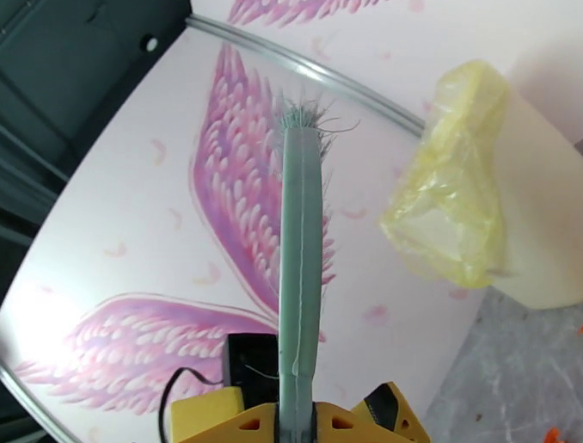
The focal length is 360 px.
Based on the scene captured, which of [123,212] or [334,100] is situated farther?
[334,100]

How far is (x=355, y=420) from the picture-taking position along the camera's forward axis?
0.076m

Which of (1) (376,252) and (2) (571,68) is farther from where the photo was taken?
(1) (376,252)

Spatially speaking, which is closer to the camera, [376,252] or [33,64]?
[376,252]

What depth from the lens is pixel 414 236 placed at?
1.264 ft

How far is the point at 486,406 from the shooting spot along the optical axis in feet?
1.328

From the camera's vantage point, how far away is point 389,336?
67.5 cm

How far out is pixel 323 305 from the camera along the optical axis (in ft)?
2.268

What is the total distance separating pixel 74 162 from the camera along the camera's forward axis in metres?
2.537

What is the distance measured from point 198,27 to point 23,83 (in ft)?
5.936

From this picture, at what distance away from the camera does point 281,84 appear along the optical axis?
0.815 m

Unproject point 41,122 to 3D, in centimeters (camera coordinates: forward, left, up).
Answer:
(205.1, 179.8, 73.3)

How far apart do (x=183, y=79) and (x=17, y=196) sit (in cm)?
184.8

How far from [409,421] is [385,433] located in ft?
0.243

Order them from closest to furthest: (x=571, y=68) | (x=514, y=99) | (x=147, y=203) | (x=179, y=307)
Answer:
(x=514, y=99), (x=571, y=68), (x=179, y=307), (x=147, y=203)

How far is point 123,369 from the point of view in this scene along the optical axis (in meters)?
0.638

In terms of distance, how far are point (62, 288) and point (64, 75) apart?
2.212m

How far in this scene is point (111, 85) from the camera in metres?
2.691

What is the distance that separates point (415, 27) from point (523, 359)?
1.843 feet

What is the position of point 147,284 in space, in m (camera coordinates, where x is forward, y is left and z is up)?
(0.687, 0.292, -0.125)

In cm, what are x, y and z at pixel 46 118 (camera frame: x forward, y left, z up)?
(209.1, 178.2, 77.2)

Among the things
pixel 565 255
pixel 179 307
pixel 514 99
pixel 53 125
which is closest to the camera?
pixel 565 255

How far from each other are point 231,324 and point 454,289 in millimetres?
466
